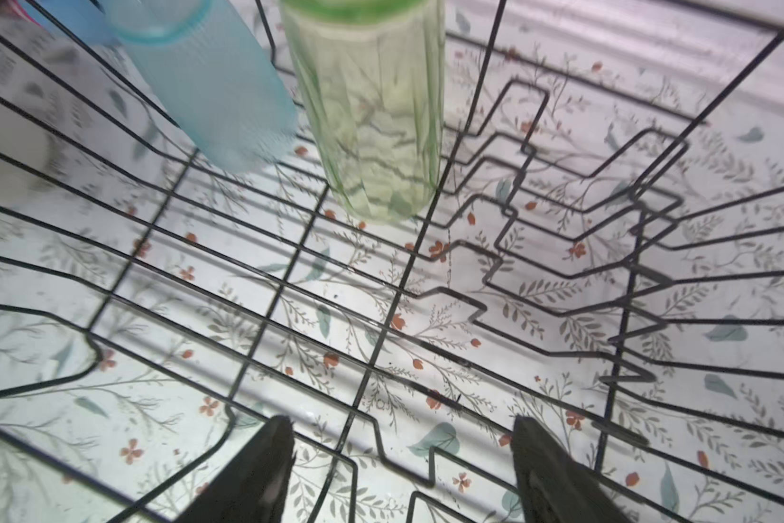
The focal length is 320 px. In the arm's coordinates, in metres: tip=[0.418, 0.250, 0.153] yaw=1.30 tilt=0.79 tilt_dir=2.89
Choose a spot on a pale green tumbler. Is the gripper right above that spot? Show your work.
Pale green tumbler: at (364, 26)
Going straight down, the gripper lands at: (404, 396)
Gap right in the picture ≈ -0.013 m
Gap up in the picture ≈ 0.129 m
Picture right, in the arm's axes = (cos(yaw), sin(yaw)) = (cos(1.30), sin(1.30)) = (0.267, 0.964)
Picture up, in the arm's axes = (-sin(yaw), cos(yaw)) = (-0.964, 0.267)
Move = gap right * picture right + gap up * picture up = -0.013 * (0.267, 0.964) + 0.129 * (-0.964, 0.267) = (-0.128, 0.022) m
Goal = tip + move = (0.418, 0.250) + (-0.128, 0.022) = (0.290, 0.272) m
Distance to move = sqrt((-0.128)^2 + 0.022^2) = 0.130 m
Lined up (within 0.02 m)? 0.130 >= 0.02, so no
